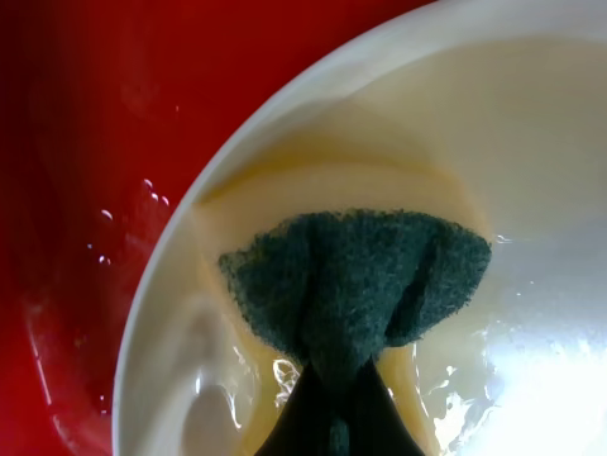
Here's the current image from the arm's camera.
Let me know the depth of the surface at (183,279). Use centimeters.
Answer:
9.6 cm
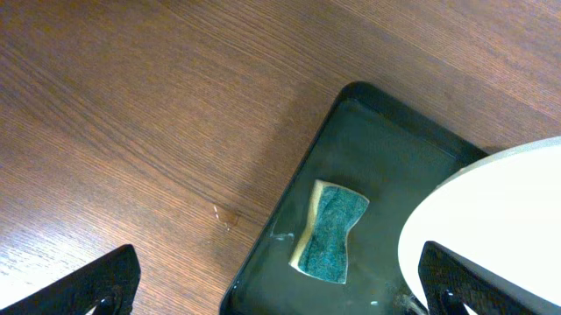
Let me know the depth of the surface at (265,161). Use centimeters.
Answer:
30.8 cm
